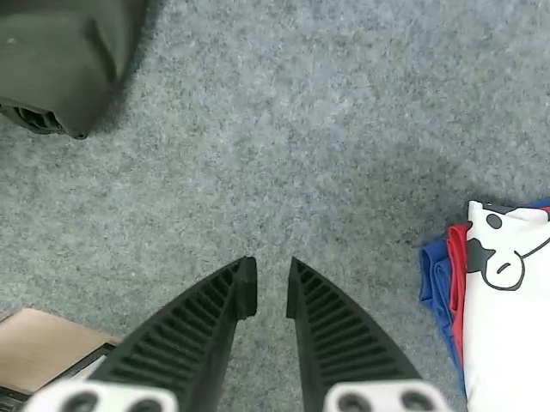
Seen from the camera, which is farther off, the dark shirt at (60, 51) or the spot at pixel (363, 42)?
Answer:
the spot at pixel (363, 42)
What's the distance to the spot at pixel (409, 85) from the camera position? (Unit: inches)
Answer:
10.7 inches
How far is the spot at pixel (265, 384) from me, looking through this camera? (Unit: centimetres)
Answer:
26.8 centimetres
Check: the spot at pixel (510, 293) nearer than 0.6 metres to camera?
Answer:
yes
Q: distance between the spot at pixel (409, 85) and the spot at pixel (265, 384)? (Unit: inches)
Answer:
9.1 inches
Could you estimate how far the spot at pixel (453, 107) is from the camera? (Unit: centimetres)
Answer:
27.9 centimetres
